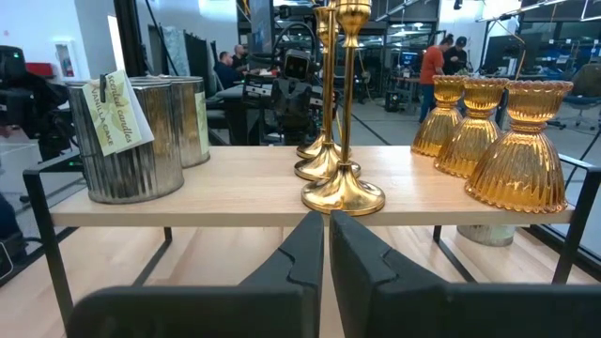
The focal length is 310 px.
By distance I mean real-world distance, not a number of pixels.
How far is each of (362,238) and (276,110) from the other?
0.495m

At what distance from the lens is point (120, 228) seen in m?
0.492

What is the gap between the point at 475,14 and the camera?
396.0 centimetres

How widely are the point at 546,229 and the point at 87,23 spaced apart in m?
5.646

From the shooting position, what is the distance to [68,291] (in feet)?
0.813

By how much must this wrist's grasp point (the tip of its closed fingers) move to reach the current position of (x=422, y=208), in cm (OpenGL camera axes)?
(8.4, -1.1, -12.4)

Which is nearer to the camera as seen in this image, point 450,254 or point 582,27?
point 450,254

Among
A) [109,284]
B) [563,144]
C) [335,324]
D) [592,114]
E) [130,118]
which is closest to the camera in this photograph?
[130,118]

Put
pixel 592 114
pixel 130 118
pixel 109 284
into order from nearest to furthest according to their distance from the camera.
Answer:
pixel 130 118 < pixel 109 284 < pixel 592 114

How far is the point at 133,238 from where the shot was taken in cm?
46.4

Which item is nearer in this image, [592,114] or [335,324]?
[335,324]

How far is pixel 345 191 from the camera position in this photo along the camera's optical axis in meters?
0.230

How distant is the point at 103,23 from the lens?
179.66 inches

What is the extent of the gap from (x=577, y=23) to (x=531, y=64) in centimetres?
68.5

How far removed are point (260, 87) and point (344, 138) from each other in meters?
0.389

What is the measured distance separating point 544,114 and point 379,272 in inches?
9.48

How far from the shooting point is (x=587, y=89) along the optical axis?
15.453ft

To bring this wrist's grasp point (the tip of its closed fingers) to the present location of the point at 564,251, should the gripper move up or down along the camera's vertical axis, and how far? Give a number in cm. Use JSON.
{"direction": "down", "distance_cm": 4.5}

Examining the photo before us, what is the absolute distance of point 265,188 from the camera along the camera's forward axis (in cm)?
27.3

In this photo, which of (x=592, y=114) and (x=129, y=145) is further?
(x=592, y=114)

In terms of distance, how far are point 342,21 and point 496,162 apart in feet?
0.545

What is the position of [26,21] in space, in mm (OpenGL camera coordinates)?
(-3622, 1987, -4044)

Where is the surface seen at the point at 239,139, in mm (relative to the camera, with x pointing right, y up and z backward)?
(-228, 119, -1192)

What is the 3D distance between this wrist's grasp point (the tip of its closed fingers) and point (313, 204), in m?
0.122

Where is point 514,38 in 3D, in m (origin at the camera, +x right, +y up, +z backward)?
(2.626, 1.594, -3.672)

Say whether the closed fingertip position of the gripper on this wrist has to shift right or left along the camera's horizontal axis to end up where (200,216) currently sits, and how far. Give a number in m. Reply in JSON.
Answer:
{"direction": "left", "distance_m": 0.083}

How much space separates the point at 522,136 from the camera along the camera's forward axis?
24.0 centimetres
